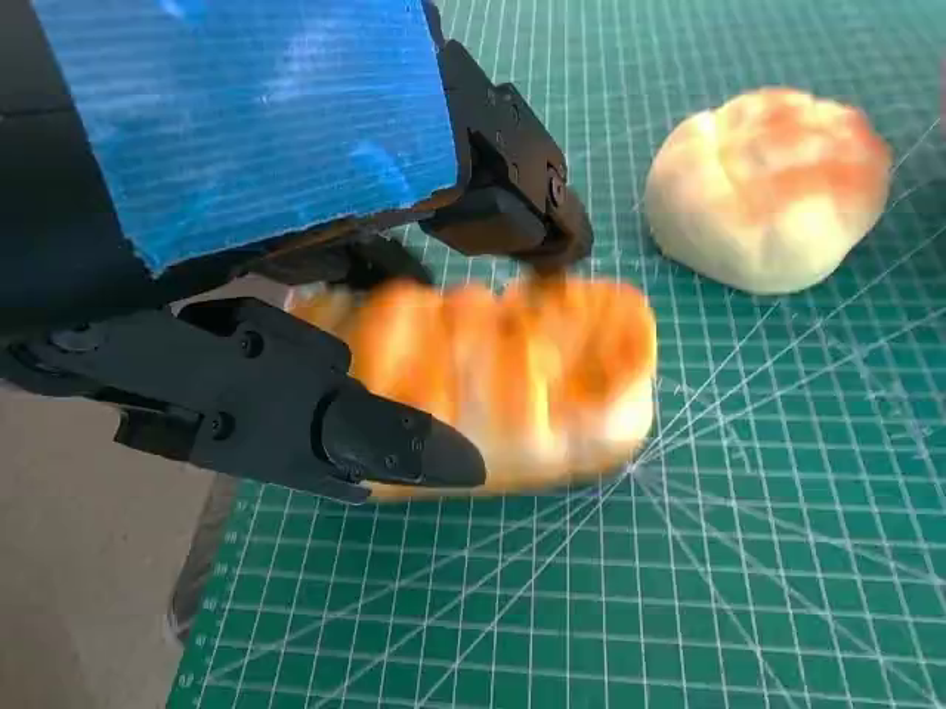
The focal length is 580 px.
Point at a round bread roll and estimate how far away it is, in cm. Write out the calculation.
Location: (766, 185)
Opposite edges: (659, 152), (873, 224)
Apparent size = √((873 - 659)² + (224 - 152)²) = 226 px
Real size ≈ 7.5 cm
Depth = focal length · real size / apparent size = 580 · 7.5 / 226 = 19.2 cm
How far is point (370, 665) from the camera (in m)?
0.15
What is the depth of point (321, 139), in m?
0.06
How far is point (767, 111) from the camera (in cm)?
19.4
